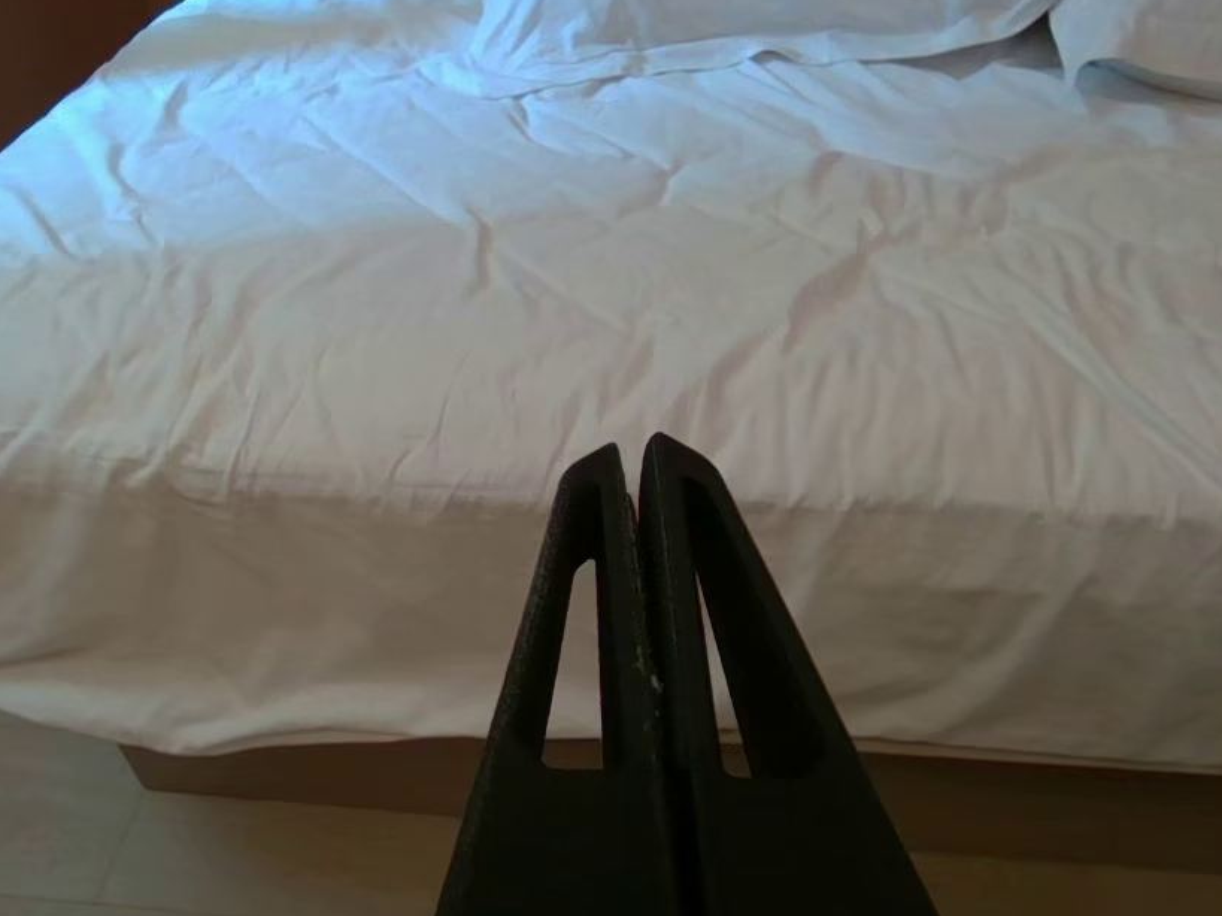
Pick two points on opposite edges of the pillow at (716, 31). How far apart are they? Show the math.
Actual size ≈ 60.5 cm
Opposite edges: (476, 31), (1021, 31)
Apparent size = 1021 − 476 = 545 px
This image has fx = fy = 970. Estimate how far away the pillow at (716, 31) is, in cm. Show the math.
Depth = focal length × actual size / apparent size = 970 × 60.5 / 545 = 107.7 cm
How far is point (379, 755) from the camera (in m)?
1.024
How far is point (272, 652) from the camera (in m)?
0.770
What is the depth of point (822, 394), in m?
0.651
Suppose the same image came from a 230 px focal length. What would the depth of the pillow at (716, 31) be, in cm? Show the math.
Depth = focal length × actual size / apparent size = 230 × 60.5 / 545 = 25.5 cm
